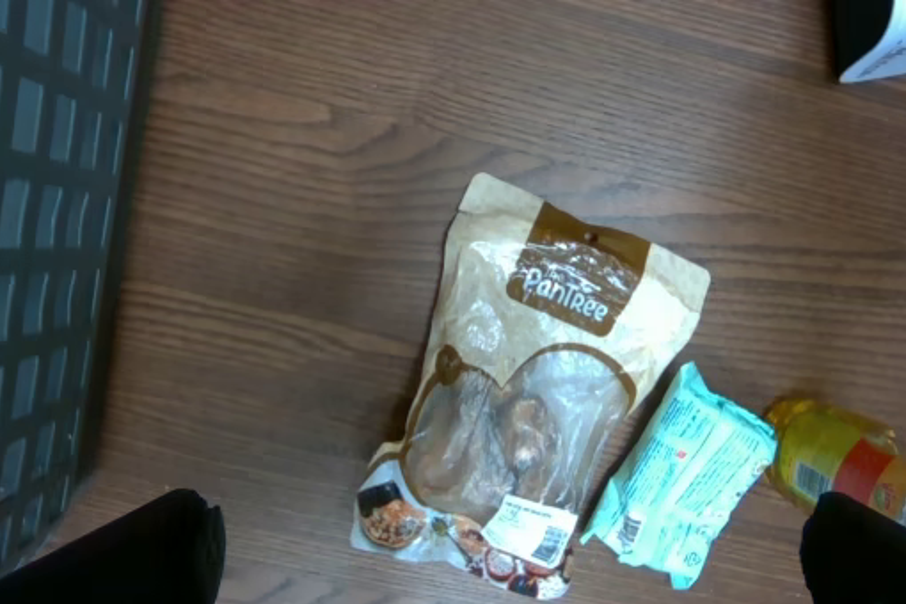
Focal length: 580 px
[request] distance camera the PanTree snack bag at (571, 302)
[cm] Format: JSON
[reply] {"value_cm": 33.2}
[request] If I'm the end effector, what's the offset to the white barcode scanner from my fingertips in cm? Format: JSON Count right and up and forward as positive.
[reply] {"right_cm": 20.9, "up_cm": 7.5, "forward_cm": 25.9}
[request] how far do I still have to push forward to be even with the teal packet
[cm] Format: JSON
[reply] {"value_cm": 19.7}
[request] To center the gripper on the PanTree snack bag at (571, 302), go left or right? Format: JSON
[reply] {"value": "right"}
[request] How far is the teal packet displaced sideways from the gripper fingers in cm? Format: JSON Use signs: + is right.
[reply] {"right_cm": 12.1}
